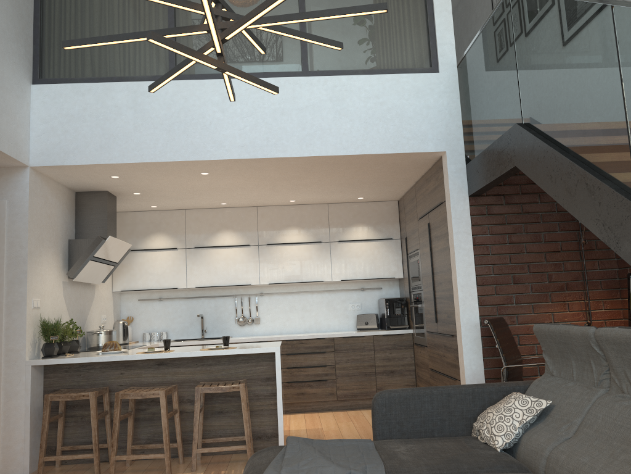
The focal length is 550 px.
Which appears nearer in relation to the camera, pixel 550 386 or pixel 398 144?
pixel 550 386

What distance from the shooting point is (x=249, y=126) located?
4586mm

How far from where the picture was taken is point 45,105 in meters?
4.53

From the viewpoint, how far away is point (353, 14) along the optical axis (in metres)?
1.90

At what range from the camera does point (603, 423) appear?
229 cm

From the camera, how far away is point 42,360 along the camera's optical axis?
4258 millimetres

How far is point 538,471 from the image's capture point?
2451 millimetres

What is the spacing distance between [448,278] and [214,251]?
9.72ft

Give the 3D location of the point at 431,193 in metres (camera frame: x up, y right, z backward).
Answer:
(0.41, 1.09, -5.17)

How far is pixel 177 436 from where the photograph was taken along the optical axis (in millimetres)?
4238

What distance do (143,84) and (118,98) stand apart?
0.79 feet

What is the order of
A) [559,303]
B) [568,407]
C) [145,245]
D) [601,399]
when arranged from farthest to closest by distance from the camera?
[145,245], [559,303], [568,407], [601,399]

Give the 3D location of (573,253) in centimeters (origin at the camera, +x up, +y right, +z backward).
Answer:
(-14, 215, -456)

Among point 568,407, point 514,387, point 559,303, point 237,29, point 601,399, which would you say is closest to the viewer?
point 237,29

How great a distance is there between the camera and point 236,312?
22.1 feet

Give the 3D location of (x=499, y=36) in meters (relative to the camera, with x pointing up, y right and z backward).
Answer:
(1.43, 1.32, -3.91)

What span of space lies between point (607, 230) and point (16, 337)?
417 cm

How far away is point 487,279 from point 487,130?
1211mm

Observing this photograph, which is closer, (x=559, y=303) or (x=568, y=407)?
(x=568, y=407)

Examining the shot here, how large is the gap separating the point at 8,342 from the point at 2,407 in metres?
0.49

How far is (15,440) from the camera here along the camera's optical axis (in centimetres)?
417

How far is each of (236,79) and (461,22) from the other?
16.1 feet

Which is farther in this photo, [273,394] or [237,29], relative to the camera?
[273,394]
